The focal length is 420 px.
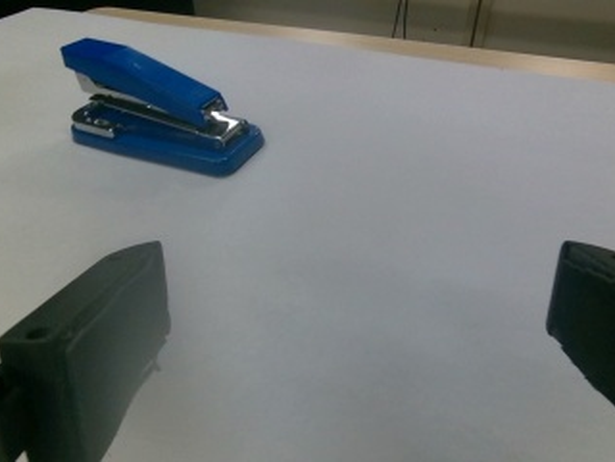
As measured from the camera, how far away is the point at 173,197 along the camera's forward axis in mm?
239

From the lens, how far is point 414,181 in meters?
0.24

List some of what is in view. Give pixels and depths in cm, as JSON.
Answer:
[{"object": "stapler", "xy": [156, 104], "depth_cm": 25.4}]

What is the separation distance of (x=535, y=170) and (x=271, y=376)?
19.0cm

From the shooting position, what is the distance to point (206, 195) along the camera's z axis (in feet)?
0.78

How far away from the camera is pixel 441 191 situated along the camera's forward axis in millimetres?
229

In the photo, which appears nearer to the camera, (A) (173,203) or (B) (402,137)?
(A) (173,203)

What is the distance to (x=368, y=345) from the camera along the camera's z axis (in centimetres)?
16.3

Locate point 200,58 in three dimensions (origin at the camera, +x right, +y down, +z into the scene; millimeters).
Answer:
(-100, -162, 394)

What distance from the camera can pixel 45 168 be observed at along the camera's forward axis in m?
0.27

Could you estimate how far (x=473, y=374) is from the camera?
0.15 metres

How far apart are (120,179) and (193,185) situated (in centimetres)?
4.7

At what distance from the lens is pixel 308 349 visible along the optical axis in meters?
0.16

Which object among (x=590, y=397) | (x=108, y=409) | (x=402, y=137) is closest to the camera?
(x=108, y=409)

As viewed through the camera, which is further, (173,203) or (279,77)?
(279,77)

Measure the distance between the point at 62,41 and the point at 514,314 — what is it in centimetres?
51.0

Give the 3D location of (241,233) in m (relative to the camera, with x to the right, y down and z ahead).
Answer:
(-0.034, 0.001, 0.214)
